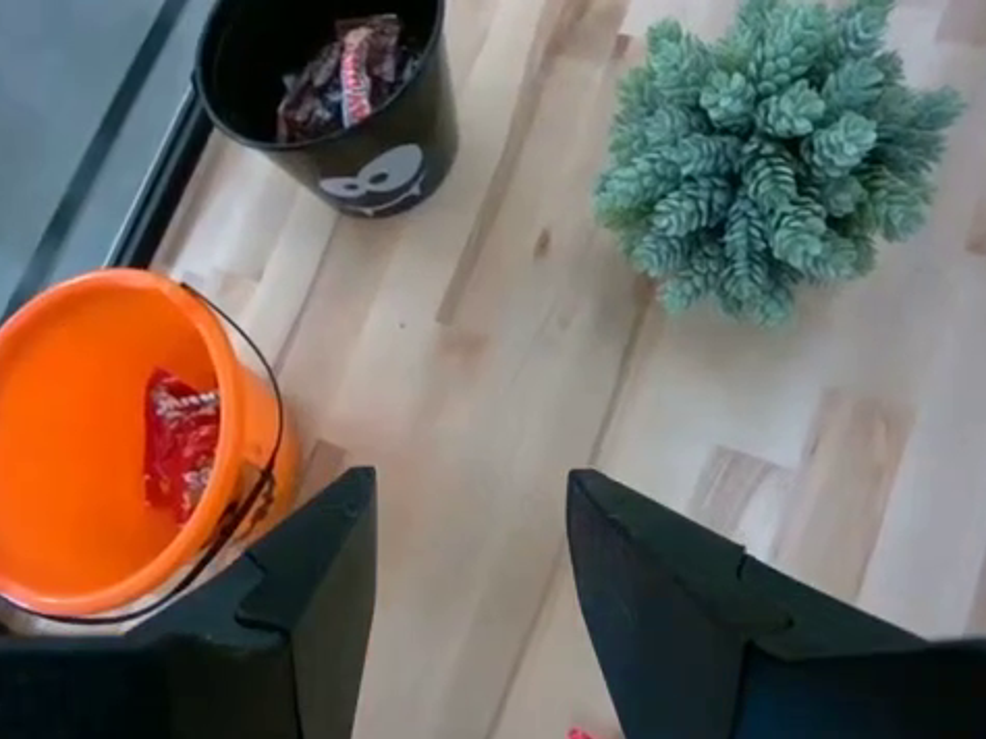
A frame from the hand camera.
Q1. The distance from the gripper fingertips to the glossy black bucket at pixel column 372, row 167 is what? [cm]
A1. around 31 cm

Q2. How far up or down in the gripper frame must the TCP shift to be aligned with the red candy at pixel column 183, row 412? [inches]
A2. 4 in down

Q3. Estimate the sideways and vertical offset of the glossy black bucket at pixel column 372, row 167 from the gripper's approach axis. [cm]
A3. 3 cm to the left, 4 cm up

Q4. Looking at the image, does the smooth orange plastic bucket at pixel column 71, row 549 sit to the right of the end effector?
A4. no

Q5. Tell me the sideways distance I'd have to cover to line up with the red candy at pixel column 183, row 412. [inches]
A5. 6 in to the left

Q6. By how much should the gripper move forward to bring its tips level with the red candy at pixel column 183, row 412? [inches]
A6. around 11 in

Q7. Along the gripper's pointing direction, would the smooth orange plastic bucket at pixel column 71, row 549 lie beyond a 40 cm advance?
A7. no

